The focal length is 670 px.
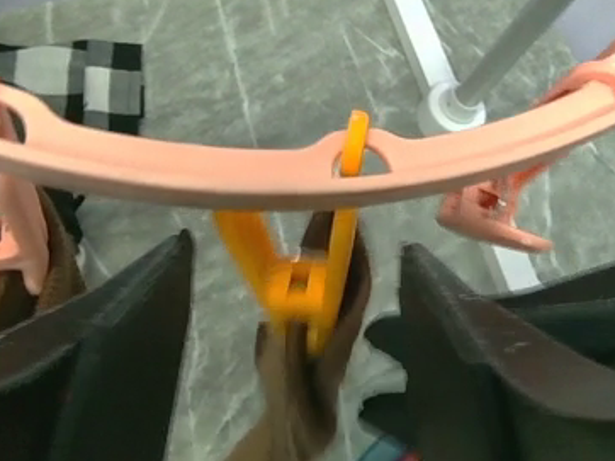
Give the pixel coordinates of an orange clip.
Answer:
(291, 283)

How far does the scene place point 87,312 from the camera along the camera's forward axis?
0.099 meters

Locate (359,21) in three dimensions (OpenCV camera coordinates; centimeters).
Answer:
(5.0, -20.0, 62.2)

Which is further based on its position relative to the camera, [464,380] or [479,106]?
[479,106]

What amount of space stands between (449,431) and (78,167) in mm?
70

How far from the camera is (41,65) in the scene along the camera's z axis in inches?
19.90

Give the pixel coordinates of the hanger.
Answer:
(206, 169)

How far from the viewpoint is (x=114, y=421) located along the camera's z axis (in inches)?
3.52

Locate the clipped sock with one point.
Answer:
(299, 402)

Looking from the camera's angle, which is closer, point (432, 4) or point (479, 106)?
point (479, 106)

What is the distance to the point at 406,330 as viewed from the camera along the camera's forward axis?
0.423ft

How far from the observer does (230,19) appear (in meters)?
0.581

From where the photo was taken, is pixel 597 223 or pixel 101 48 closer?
pixel 101 48

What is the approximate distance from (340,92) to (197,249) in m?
0.196

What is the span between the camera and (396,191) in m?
0.122

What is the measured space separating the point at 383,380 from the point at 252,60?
0.941 feet

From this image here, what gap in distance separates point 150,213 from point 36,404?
438mm

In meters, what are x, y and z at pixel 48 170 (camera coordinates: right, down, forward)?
(-0.042, -0.010, 0.109)

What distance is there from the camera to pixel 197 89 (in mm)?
545

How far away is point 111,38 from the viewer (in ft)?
1.772
